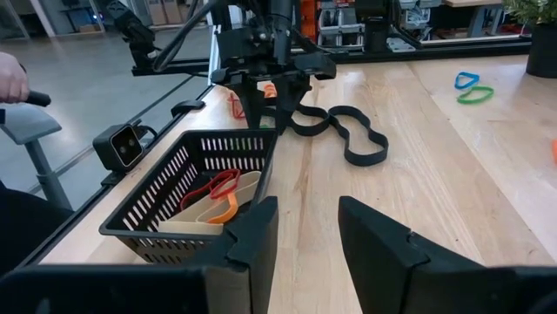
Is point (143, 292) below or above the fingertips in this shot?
In the shot, point (143, 292) is below the fingertips.
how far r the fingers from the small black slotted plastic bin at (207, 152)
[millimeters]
237 millimeters away.
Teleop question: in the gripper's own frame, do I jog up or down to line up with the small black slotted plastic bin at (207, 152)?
The gripper should go down.
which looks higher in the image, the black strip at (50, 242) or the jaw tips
The jaw tips are higher in the image.
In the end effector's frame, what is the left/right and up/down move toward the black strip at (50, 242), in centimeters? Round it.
Shift 23 centimeters left and 12 centimeters down.
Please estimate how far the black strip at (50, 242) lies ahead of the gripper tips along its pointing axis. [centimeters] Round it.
The black strip at (50, 242) is 13 centimeters ahead.
